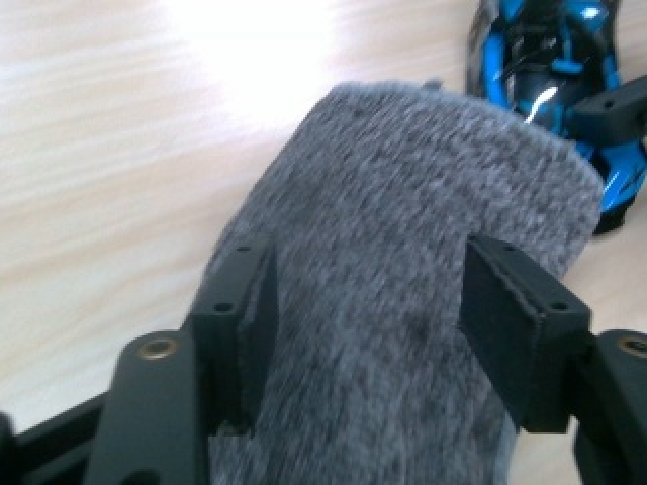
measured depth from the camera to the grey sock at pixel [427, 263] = 12.2 cm.
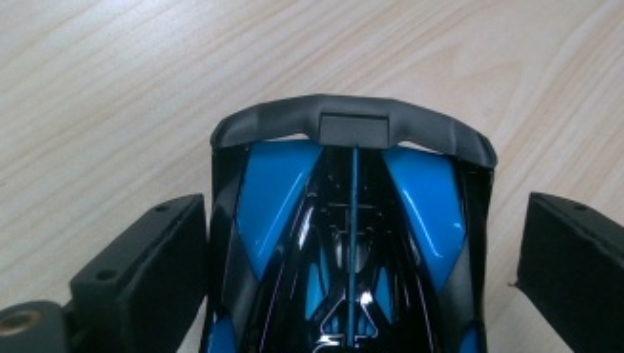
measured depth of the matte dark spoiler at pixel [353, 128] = 8.6 cm.
